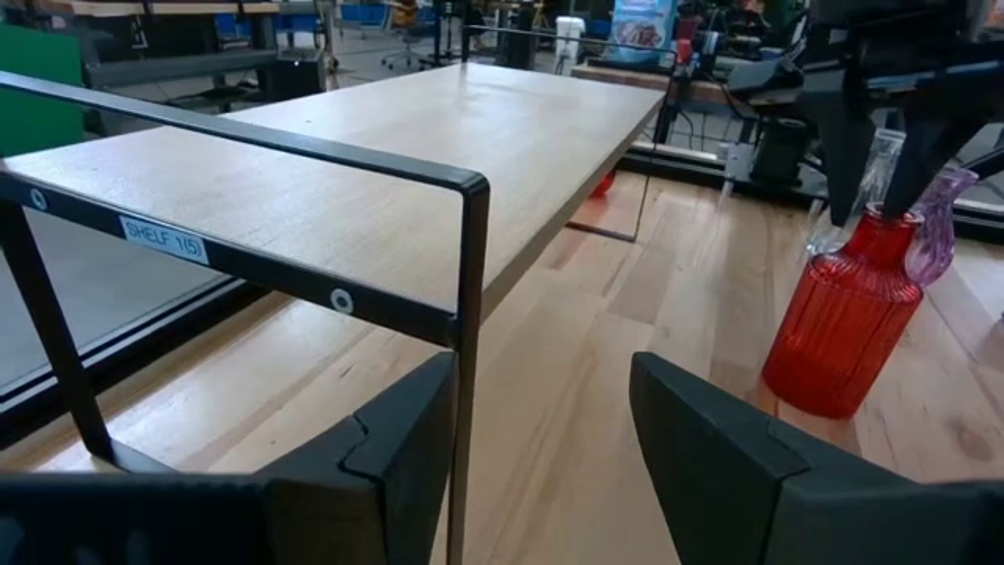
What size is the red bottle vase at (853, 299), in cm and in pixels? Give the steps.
Actual size ≈ 12.3 cm
Endpoints: (794, 405), (899, 219)
Size in pixels = √((899 − 794)² + (405 − 219)²) = 214 px
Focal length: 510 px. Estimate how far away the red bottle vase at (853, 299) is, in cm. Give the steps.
Distance = focal length × actual size / size in pixels = 510 × 12.3 / 214 = 29.3 cm
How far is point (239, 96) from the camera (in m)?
3.515
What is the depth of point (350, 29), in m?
4.160
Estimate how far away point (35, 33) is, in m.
2.495
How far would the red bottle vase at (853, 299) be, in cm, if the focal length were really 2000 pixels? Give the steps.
Distance = focal length × actual size / size in pixels = 2000 × 12.3 / 214 = 115.0 cm
